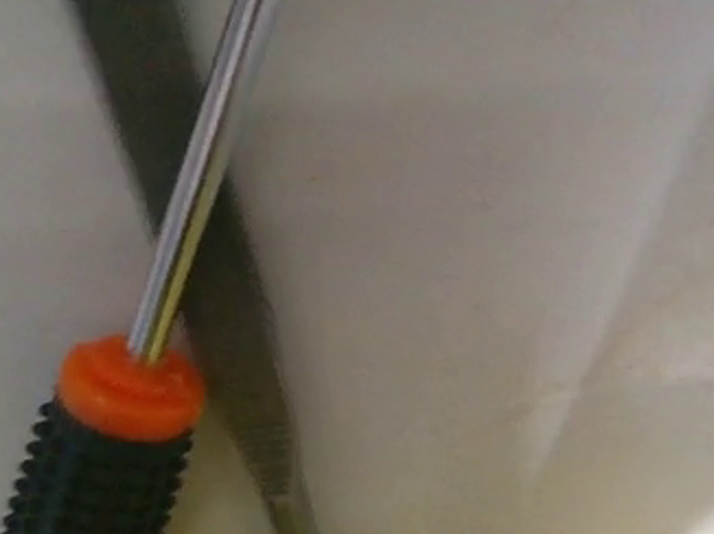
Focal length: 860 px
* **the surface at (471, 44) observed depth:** 6.2 centimeters
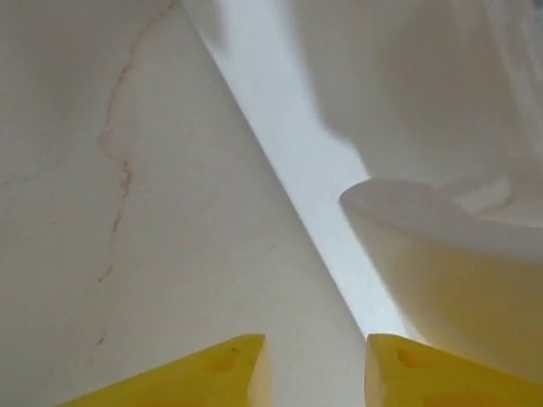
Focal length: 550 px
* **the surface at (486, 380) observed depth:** 7.3 centimeters
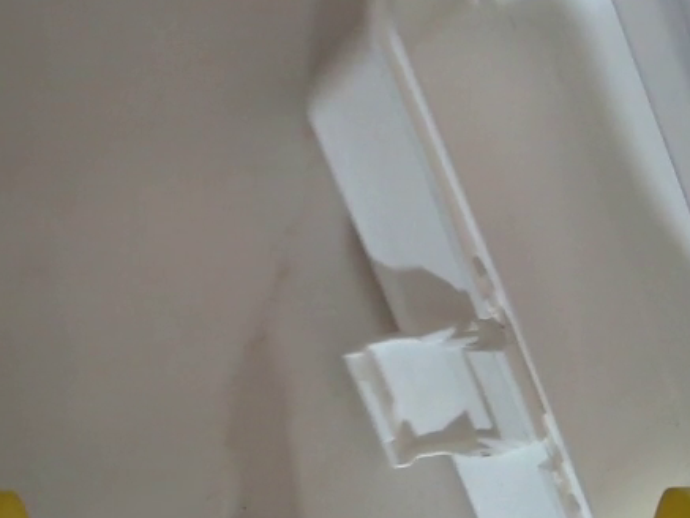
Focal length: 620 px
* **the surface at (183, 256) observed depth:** 21.8 centimeters
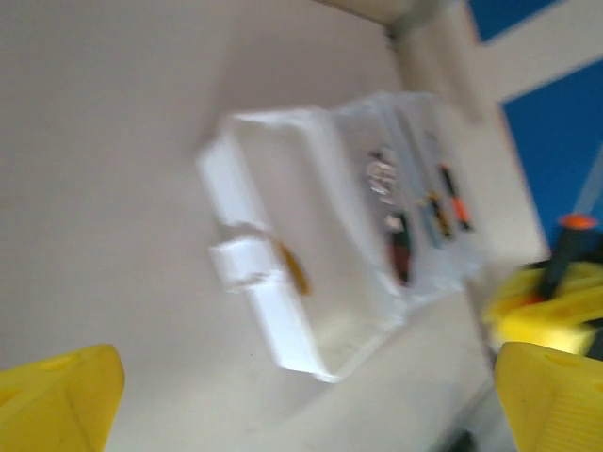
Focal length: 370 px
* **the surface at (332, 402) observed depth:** 42.2 centimeters
